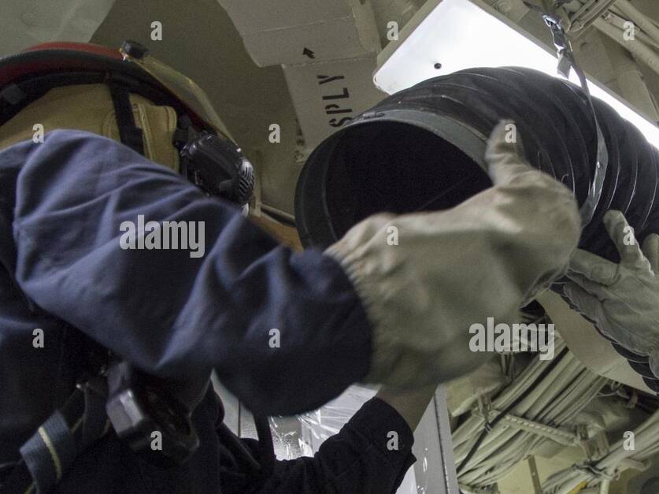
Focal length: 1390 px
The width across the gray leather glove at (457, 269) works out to 0.16 metres.
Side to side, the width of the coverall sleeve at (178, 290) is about 0.17 metres.
